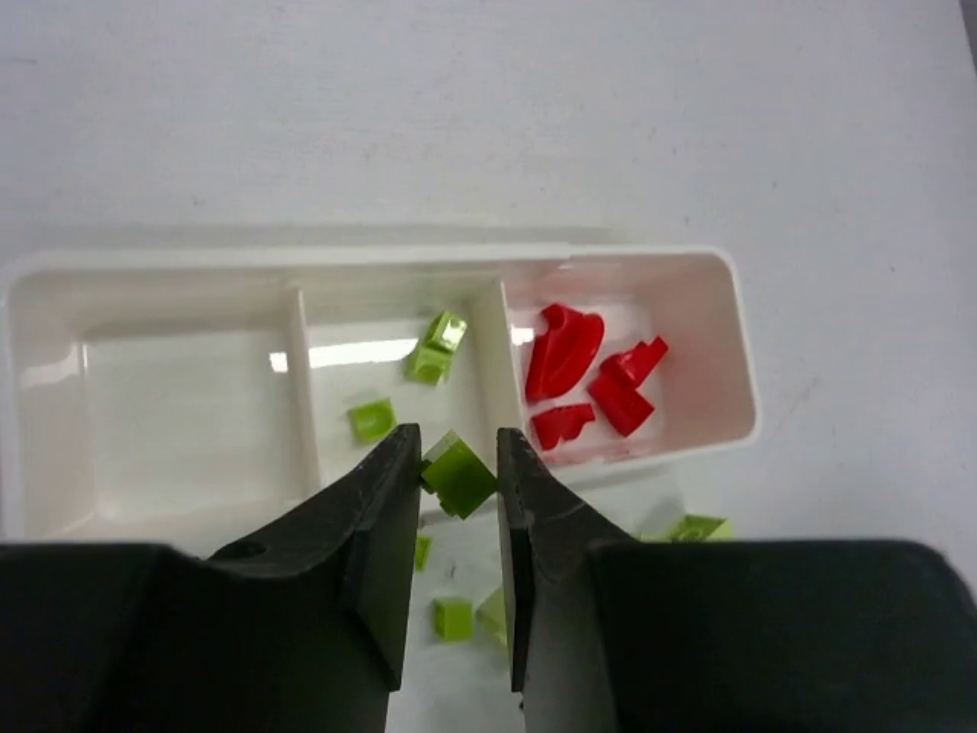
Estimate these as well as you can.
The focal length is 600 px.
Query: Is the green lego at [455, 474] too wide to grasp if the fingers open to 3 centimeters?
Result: nope
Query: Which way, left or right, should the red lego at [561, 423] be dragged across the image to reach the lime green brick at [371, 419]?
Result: left
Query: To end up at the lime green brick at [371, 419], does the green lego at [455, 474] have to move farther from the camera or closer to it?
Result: farther
